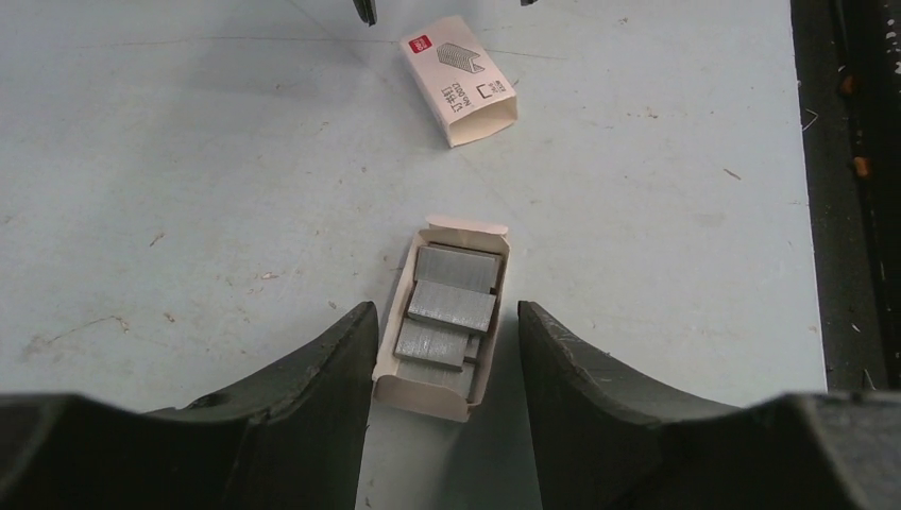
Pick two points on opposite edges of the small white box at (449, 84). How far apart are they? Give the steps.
Physical span ≈ 3.0 cm
Endpoints: (426, 98), (492, 62)
Span in pixels = √((492 - 426)² + (98 - 62)²) = 75 px
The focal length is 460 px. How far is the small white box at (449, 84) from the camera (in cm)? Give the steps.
Distance from the camera = focal length × physical span / span in pixels = 460 × 3.0 / 75 = 18.4 cm
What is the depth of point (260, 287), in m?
0.170
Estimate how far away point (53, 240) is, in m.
0.191
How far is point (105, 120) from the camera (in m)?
0.221
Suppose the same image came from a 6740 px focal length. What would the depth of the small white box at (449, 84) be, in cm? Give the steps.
Distance from the camera = focal length × physical span / span in pixels = 6740 × 3.0 / 75 = 269.6 cm
